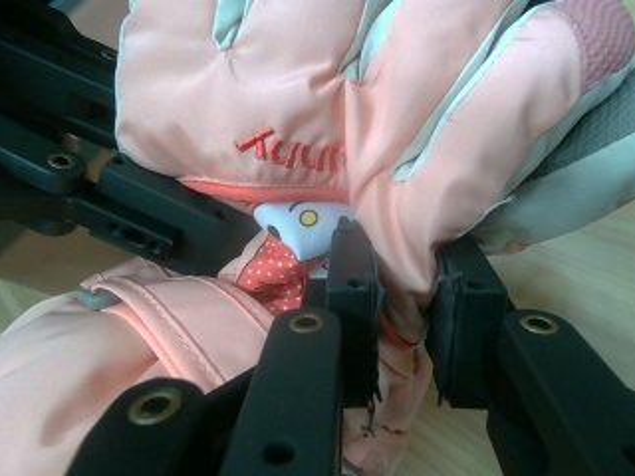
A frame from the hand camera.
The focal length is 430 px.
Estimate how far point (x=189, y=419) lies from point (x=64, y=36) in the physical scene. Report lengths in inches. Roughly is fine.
~5 inches.
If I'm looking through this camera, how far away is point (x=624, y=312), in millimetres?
~166 millimetres.
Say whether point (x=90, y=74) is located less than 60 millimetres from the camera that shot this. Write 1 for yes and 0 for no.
0
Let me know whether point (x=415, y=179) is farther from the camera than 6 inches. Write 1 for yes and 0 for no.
0
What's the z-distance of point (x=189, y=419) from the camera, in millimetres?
~54 millimetres.
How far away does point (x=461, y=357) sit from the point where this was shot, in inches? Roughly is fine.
~3 inches.
